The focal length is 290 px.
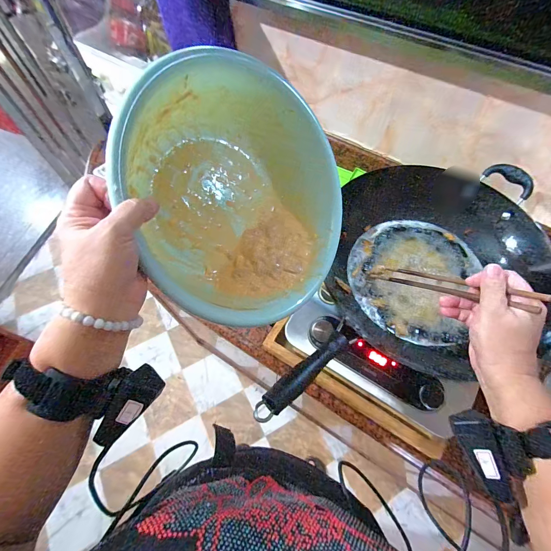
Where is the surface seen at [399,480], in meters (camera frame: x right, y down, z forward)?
(0.516, 0.853, 1.223)

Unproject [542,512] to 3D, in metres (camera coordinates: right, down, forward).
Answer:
(0.231, 0.205, 0.254)

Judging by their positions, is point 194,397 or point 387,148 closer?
point 387,148

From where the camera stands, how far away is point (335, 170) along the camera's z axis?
42.5cm

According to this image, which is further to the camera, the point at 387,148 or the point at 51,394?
the point at 387,148

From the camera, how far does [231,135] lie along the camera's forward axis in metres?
0.419

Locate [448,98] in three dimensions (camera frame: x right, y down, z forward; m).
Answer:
(0.364, -0.373, 0.620)

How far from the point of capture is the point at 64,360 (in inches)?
8.68

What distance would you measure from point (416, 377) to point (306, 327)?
0.205 meters

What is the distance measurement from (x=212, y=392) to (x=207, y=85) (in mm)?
1311

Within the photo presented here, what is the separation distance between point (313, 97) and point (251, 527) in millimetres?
866

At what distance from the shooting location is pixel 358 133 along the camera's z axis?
795 mm

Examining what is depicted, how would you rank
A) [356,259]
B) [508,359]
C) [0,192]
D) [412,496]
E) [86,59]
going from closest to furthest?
[508,359] → [356,259] → [86,59] → [412,496] → [0,192]

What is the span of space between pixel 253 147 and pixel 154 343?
4.215 ft

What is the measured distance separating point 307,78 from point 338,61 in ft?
0.305

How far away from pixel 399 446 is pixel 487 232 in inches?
18.38

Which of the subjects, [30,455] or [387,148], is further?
[387,148]

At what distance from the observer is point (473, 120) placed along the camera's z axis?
632 mm

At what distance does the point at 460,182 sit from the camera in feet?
2.026

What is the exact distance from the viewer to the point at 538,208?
2.253 ft

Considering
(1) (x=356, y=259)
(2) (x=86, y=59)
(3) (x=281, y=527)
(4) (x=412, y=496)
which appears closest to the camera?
(3) (x=281, y=527)

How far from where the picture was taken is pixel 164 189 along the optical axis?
14.14 inches

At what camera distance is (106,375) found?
9.94 inches
